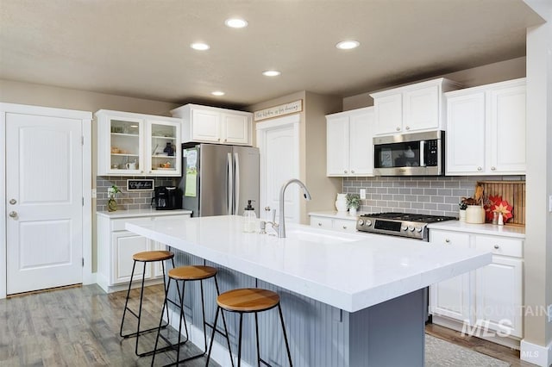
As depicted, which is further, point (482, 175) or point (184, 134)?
point (184, 134)

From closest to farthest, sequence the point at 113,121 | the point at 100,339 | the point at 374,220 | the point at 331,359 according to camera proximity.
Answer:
the point at 331,359 → the point at 100,339 → the point at 374,220 → the point at 113,121

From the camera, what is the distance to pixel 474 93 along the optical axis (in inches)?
128

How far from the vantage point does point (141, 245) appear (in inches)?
175

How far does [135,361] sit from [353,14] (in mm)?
2849

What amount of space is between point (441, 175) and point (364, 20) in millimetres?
1687

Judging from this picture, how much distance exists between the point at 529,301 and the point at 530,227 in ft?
1.80

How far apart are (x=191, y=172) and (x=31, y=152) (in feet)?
5.94

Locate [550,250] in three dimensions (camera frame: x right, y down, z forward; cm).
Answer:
(199, 49, 270)

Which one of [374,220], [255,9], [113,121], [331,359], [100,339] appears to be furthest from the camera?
[113,121]

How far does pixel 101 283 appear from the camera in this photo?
176 inches

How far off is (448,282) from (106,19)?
340 cm

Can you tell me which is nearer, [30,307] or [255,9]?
[255,9]

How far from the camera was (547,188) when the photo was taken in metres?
2.61

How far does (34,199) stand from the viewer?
14.0 ft

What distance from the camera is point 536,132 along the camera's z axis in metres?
2.63

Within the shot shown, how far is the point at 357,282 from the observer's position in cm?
136

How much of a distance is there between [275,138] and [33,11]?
10.3 feet

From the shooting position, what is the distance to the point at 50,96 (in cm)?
435

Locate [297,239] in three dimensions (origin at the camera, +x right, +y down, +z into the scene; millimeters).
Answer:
(135, 356, 2375)

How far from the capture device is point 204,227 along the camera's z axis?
2775mm

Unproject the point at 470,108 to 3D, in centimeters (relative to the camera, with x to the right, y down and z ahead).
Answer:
(172, -66, 329)

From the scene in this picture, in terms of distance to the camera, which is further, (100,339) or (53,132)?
(53,132)
